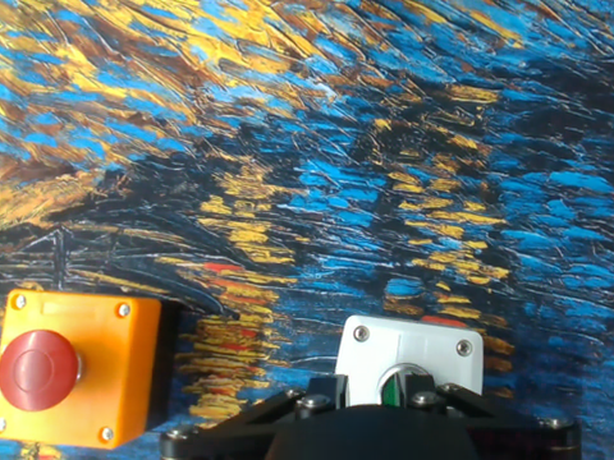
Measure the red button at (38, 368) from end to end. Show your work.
Real size ≈ 3.9 cm
Edge pixels: (0, 388), (74, 351)
Size in pixels = √((74 - 0)² + (388 - 351)²) = 83 px
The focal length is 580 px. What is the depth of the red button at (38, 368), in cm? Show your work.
Distance = focal length × real size / size in pixels = 580 × 3.9 / 83 = 27.3 cm
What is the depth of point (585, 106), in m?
0.378
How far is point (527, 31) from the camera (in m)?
0.387
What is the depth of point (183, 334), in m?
0.368
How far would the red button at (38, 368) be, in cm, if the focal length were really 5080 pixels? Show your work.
Distance = focal length × real size / size in pixels = 5080 × 3.9 / 83 = 238.7 cm
